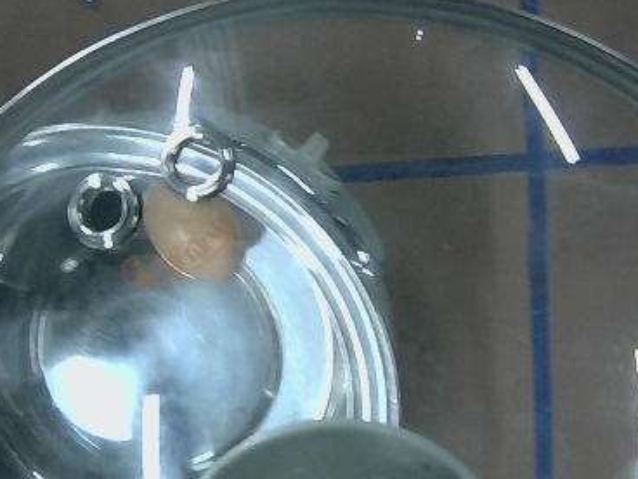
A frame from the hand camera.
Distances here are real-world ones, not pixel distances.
distance pixel (397, 117) and pixel (97, 103)
Round it. Say it as you would aloud. eleven inches
From this vantage point, how far off is pixel (238, 474)? Round it. Say it as you would aloud. six inches
What distance separates pixel (174, 103) from the camera? Round it. Say it as you would aloud. eight inches
Please tell me the depth of pixel (397, 117) as seen from the camera. Round it. Say it as you would aloud. eighteen inches
Would pixel (387, 254) be more than 30 inches from the camera in this shot? Yes or no? no
Am I right that pixel (292, 66) is closer to the camera than pixel (182, 75), or not? Yes or no? no
Determine the distance from pixel (292, 66) to pixel (182, 75). Round it. Say it as you would aloud. ten inches
how far between pixel (387, 254) and pixel (174, 103)
Round it. Say it as you would aloud. eleven inches
